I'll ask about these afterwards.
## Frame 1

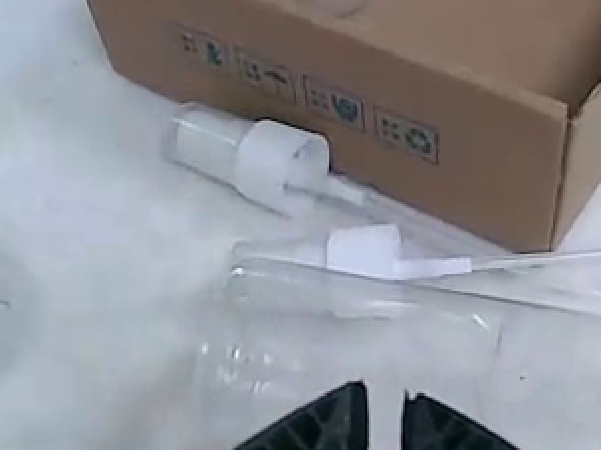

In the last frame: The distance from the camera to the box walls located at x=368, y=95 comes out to 23 centimeters.
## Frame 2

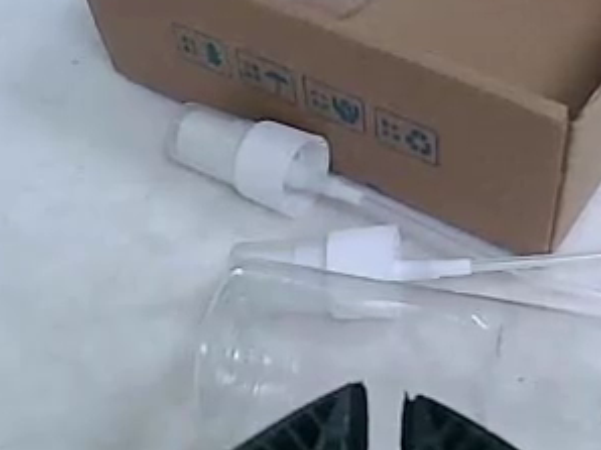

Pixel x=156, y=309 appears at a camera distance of 25 centimeters.
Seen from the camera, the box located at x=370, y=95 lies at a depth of 23 centimeters.
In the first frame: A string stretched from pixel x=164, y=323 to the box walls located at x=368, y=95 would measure 8 centimeters.
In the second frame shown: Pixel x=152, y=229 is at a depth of 26 centimeters.
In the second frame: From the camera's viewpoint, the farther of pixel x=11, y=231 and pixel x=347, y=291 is pixel x=11, y=231.
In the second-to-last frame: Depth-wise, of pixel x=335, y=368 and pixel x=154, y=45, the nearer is pixel x=335, y=368.
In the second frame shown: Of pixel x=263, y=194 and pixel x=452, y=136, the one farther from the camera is pixel x=263, y=194.
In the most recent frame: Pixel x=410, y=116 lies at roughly 23 centimeters from the camera.
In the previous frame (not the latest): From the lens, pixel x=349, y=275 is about 23 centimeters away.
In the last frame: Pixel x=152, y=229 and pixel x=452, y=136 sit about 9 centimeters from each other.
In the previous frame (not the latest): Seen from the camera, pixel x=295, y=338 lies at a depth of 23 centimeters.
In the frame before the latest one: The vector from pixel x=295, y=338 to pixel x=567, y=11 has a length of 15 centimeters.
